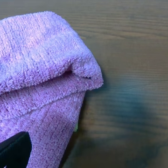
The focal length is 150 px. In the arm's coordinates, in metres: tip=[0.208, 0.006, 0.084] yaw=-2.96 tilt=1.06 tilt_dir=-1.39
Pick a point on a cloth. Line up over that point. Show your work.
Cloth: pixel (17, 79)
Going straight down, the gripper lands at: (96, 160)
Offset right in the picture: about -0.076 m
Offset up in the picture: about 0.059 m
Picture right, in the arm's axes = (cos(yaw), sin(yaw)) = (cos(-2.96), sin(-2.96)) = (-0.984, -0.181)
Picture up, in the arm's axes = (-sin(yaw), cos(yaw)) = (0.181, -0.984)
Move = offset right * picture right + offset up * picture up = -0.076 * (-0.984, -0.181) + 0.059 * (0.181, -0.984) = (0.085, -0.044) m
Target = tip + move = (0.208, 0.006) + (0.085, -0.044) = (0.293, -0.038) m
Distance to move = sqrt(0.085^2 + (-0.044)^2) = 0.096 m
Already lined up (within 0.02 m)? 0.096 >= 0.02, so no
